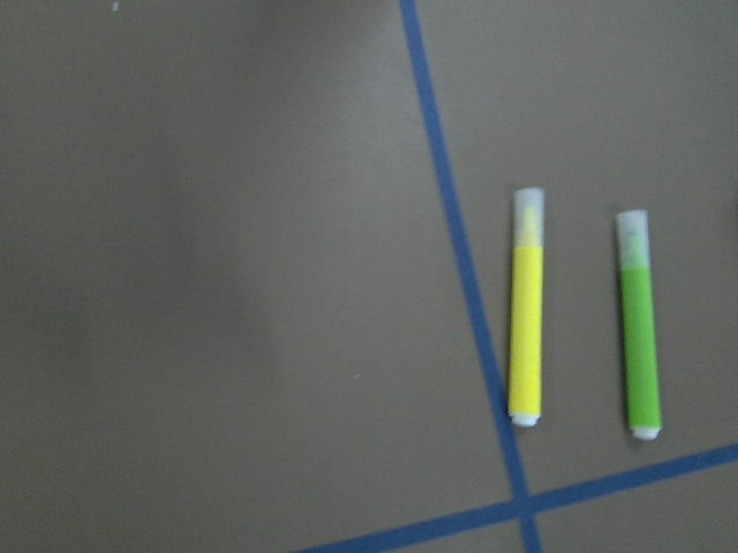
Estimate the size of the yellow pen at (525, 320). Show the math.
Actual size ≈ 13.6 cm
Edges: (524, 426), (527, 188)
Apparent size = √((527 − 524)² + (426 − 188)²) = 238 px
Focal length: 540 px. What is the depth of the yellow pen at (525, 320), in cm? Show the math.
Distance = focal length × actual size / apparent size = 540 × 13.6 / 238 = 30.9 cm
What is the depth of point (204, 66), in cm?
28.6
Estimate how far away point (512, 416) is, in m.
0.29
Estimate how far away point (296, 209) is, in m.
0.28
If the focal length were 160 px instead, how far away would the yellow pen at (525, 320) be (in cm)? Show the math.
Distance = focal length × actual size / apparent size = 160 × 13.6 / 238 = 9.1 cm
